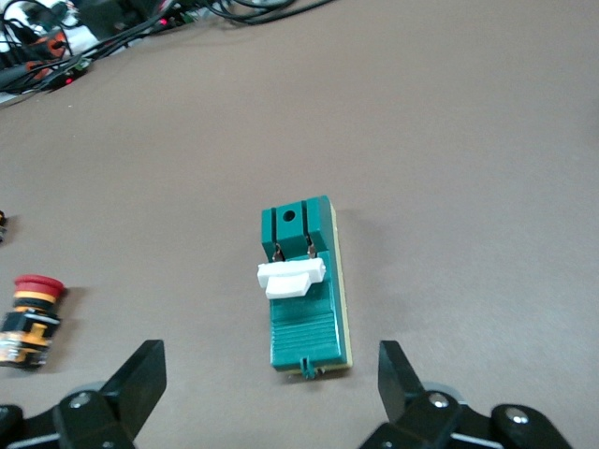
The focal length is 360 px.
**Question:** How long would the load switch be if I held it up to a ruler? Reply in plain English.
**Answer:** The true length of the load switch, not its pixel size, is 108 mm.

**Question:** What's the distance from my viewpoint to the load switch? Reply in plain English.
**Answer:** The camera is separated from the load switch by 202 mm.

